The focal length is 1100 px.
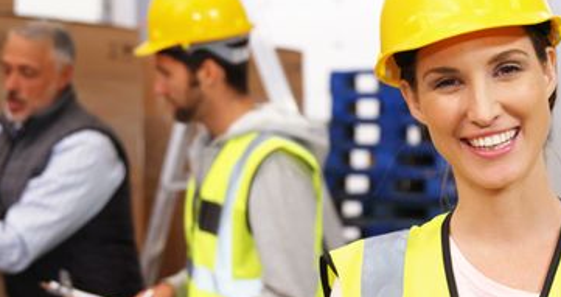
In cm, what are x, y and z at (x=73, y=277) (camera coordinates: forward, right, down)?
(329, -62, 39)

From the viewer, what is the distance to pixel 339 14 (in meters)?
7.17

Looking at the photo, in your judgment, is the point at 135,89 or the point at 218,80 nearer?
the point at 218,80

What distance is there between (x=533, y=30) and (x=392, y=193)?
399 centimetres

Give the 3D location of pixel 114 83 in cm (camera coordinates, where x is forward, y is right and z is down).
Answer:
(456, -69, -27)

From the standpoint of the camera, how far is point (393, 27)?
4.78 ft

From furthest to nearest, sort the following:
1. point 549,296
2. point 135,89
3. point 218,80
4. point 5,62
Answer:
point 135,89 → point 5,62 → point 218,80 → point 549,296

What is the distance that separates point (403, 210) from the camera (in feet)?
17.9

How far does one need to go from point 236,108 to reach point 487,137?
1.60m

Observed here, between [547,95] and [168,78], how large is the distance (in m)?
1.70

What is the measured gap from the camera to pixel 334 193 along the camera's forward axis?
5.81m

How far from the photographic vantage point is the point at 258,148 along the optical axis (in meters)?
2.70

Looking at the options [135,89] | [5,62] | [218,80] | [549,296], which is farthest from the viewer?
[135,89]

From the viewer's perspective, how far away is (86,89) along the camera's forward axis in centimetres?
446

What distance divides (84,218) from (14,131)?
408 mm

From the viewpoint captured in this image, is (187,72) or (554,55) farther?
(187,72)

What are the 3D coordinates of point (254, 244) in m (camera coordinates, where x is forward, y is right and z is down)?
(2.72, -0.07, 0.24)

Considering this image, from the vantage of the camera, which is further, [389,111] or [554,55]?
[389,111]

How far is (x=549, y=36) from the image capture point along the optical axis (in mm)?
1476

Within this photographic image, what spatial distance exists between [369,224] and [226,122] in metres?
2.55

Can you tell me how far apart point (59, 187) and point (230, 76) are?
64 cm

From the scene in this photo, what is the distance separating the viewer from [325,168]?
5792 mm

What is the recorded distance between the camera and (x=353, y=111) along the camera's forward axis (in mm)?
5808
